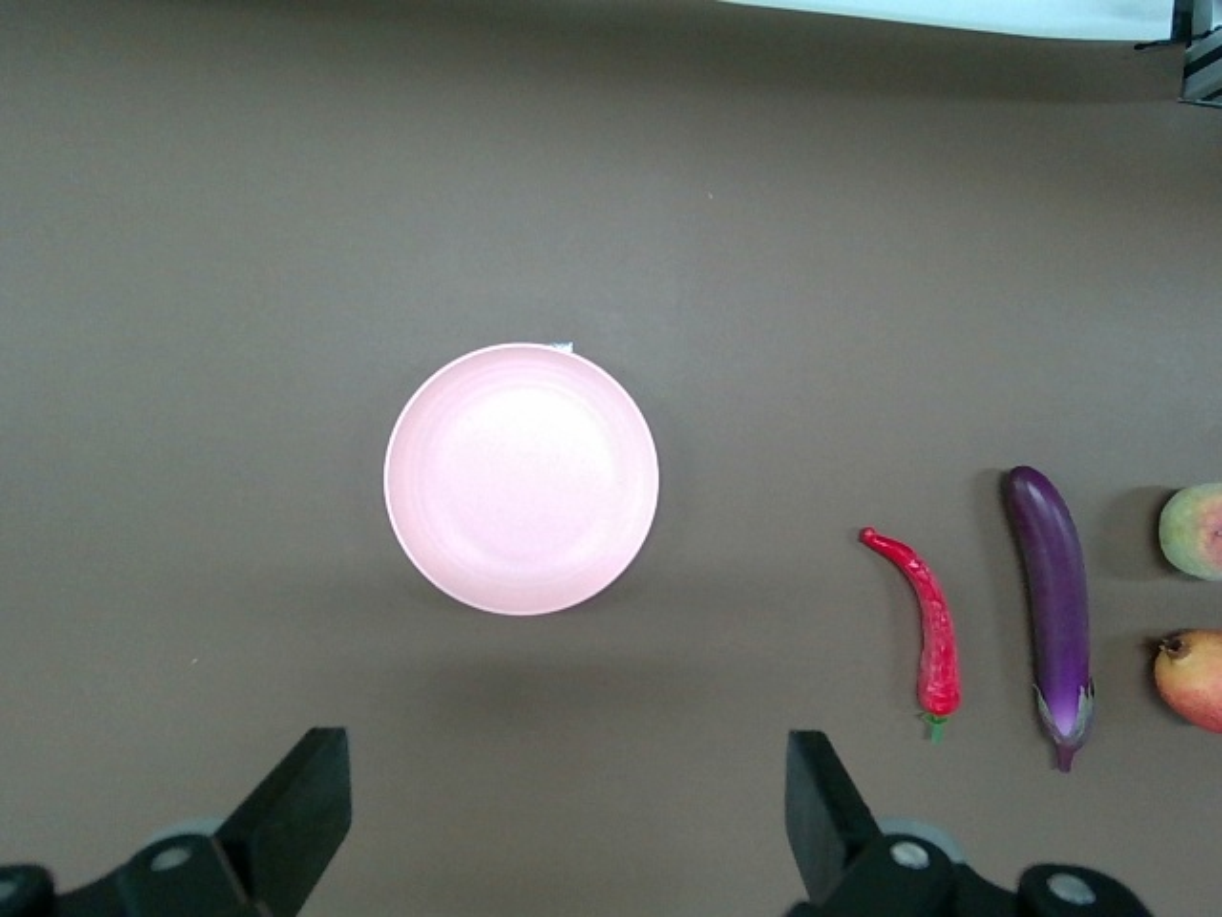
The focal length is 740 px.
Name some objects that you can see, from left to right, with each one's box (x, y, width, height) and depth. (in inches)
- pink plate: [384, 344, 275, 271], 21.9 in
- red chili pepper: [859, 527, 101, 214], 22.8 in
- purple eggplant: [1004, 466, 90, 306], 22.4 in

